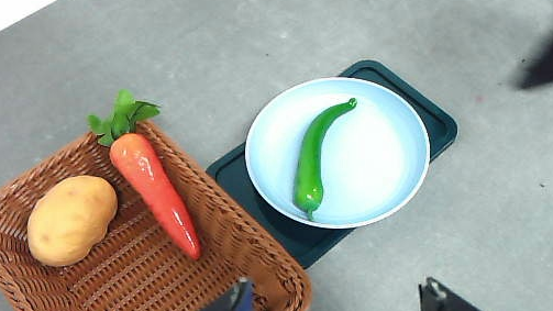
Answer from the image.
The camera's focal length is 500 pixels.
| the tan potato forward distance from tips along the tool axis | 31 centimeters |
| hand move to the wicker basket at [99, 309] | left: 22 centimeters / down: 19 centimeters / forward: 29 centimeters |
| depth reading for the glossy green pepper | 51 centimeters |
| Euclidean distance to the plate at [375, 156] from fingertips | 43 centimeters |
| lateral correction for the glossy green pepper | left |
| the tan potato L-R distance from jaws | left: 25 centimeters |
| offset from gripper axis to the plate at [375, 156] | right: 4 centimeters / down: 8 centimeters |
